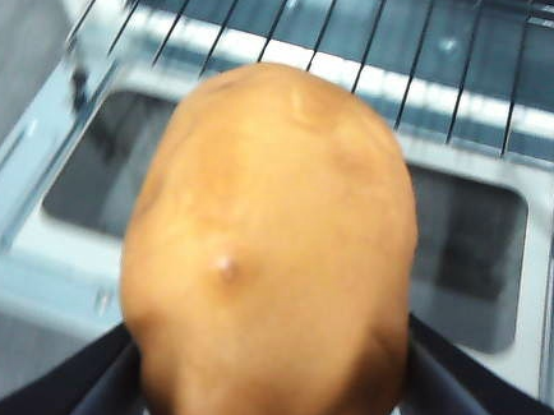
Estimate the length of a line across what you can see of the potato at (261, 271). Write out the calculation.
Actual size ~ 5.3 cm
Edge pixels: (121, 259), (408, 284)
Apparent size = sqrt((408 - 121)**2 + (284 - 259)**2) = 288 px
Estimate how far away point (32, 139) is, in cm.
31.4
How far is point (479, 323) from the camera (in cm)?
28.5
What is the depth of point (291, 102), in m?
0.103
